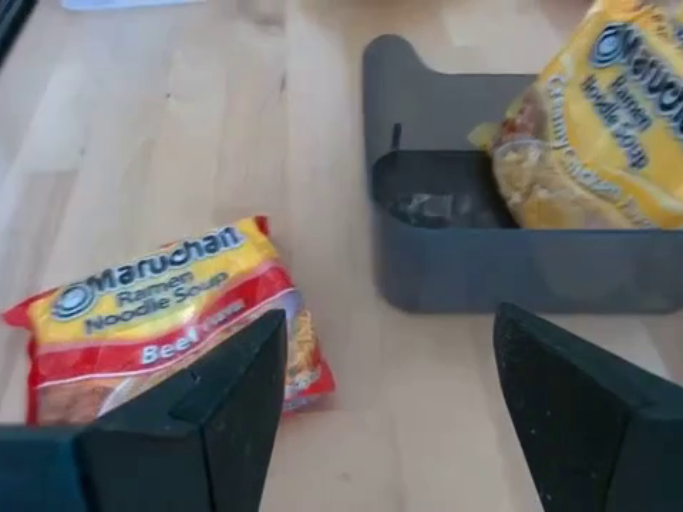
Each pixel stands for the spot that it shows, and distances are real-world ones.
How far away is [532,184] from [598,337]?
8.7 cm

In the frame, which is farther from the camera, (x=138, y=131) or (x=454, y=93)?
(x=138, y=131)

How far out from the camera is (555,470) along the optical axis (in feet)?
0.26

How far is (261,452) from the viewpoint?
0.08 metres

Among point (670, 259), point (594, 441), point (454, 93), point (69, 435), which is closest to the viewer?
point (69, 435)

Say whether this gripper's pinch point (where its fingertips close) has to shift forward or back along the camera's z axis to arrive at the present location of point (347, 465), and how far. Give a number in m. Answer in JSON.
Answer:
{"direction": "forward", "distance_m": 0.092}

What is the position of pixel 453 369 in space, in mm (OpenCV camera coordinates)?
(55, 56, 227)

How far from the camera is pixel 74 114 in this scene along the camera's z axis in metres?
0.34

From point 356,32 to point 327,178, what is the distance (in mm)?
176

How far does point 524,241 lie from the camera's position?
18.5 centimetres

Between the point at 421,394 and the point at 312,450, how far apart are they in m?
0.06

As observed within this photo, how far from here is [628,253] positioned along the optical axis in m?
0.19

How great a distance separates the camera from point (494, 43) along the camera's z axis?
0.39m

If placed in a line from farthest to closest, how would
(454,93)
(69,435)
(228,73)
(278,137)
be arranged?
(228,73) > (278,137) > (454,93) > (69,435)

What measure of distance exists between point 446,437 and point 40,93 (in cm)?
37.9

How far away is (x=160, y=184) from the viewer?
0.975 feet

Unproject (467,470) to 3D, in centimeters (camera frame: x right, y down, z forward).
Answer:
(5.5, 9.4, 20.0)

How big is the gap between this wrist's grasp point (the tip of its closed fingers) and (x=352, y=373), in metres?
0.12

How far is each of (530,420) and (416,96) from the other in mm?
225

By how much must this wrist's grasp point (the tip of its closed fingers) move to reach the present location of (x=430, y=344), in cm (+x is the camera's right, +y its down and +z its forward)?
(3.5, 2.7, 12.5)

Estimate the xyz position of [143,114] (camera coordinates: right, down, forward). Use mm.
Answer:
(-146, -104, 336)

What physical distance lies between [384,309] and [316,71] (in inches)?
8.50

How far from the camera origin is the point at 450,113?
0.29m

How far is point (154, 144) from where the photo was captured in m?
0.32

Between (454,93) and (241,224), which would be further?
(454,93)

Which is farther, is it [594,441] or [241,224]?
[241,224]

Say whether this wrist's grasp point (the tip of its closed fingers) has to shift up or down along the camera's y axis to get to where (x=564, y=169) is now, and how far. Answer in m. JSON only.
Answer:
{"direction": "up", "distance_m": 0.062}
